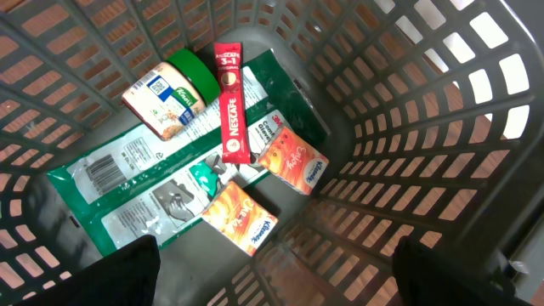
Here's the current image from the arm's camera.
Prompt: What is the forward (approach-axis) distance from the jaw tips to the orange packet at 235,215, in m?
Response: 0.173 metres

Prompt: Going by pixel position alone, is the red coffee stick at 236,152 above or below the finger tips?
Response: Above

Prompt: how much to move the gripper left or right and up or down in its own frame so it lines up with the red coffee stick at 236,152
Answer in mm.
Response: Left: 44 millimetres and down: 71 millimetres

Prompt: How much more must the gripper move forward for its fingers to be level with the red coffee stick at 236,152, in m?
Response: 0.223 metres

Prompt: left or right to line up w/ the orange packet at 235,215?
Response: Left

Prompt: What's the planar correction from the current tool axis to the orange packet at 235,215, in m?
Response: Left: 0.043 metres and down: 0.124 metres

